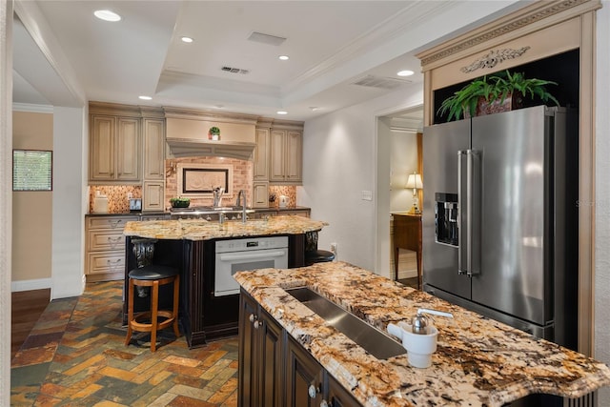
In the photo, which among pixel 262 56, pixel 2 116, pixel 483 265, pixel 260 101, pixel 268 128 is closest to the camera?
pixel 2 116

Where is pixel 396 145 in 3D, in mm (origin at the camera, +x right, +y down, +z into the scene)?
(1402, -896, 5684)

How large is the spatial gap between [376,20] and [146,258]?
297 centimetres

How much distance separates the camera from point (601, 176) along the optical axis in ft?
6.56

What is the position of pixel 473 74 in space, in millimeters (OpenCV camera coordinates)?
(1267, -969, 2779)

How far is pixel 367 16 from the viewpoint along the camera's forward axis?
3096 millimetres

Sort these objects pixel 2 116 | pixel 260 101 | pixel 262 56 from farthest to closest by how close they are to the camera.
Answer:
pixel 260 101 > pixel 262 56 > pixel 2 116

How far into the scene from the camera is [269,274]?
80.3 inches

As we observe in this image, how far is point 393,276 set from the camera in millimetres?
5566

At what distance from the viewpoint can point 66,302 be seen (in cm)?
434

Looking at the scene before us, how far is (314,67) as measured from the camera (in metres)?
4.38

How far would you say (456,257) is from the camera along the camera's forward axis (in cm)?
264

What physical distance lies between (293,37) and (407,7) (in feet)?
3.70

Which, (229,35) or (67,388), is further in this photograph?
(229,35)

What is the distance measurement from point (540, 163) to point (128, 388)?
2.99m

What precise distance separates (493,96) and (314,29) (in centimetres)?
172

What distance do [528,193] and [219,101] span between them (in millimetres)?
4211

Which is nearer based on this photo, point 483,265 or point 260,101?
point 483,265

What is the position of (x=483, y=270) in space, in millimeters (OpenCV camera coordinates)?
(1178, 440, 2432)

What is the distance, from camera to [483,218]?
243 centimetres

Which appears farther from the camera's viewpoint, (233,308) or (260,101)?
(260,101)

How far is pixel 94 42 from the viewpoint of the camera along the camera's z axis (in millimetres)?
3010

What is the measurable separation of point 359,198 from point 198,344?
284cm
